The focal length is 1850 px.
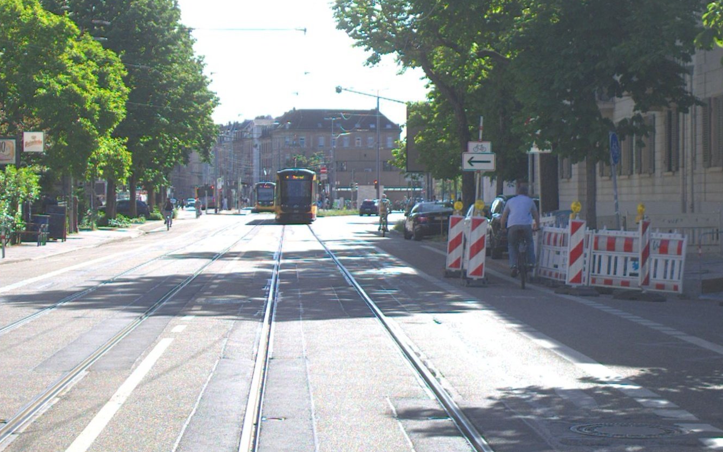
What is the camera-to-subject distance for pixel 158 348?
61.7 ft

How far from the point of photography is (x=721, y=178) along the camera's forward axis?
4547 cm

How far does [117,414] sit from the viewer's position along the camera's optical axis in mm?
13088

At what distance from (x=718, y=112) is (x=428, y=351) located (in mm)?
28415

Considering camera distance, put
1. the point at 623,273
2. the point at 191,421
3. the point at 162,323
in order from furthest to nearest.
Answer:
the point at 623,273 → the point at 162,323 → the point at 191,421

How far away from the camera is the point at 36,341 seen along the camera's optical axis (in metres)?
19.5

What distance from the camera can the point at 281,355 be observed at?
18497 millimetres

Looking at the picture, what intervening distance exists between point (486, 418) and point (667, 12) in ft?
76.8

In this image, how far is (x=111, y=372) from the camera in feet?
53.4

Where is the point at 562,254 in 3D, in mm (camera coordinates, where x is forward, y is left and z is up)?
(36137, -3901, -546)

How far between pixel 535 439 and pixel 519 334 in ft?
29.2

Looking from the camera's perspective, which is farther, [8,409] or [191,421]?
[8,409]

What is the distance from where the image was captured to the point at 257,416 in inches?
519

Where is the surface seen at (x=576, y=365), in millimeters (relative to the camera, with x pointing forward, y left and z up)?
(16905, -1949, -1254)

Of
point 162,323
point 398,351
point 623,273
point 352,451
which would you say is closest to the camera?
point 352,451

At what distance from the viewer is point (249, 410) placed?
13.5 meters

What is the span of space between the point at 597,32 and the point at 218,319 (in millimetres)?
15938

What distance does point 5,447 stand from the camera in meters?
11.8

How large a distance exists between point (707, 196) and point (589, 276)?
51.7 ft

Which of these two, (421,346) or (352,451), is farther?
(421,346)

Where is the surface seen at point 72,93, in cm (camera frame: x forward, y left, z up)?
(7476, 1171, 533)

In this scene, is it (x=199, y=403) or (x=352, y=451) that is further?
(x=199, y=403)

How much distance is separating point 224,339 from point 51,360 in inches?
109
